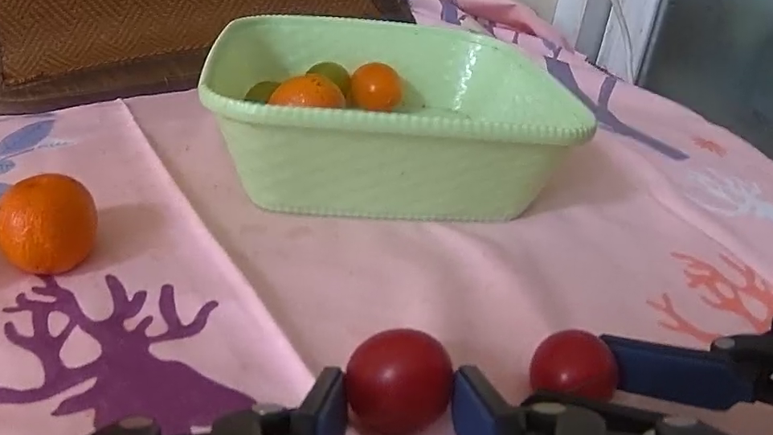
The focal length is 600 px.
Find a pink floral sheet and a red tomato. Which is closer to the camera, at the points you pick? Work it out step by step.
Pink floral sheet: pixel (208, 304), depth ≈ 19.3 cm
Red tomato: pixel (400, 372), depth ≈ 14.1 cm
Depths: 14.1 < 19.3
Closer: red tomato
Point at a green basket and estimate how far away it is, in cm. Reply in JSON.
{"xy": [480, 129], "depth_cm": 22.2}
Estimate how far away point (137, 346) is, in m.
0.17
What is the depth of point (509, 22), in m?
0.58
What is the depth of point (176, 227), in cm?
22.4
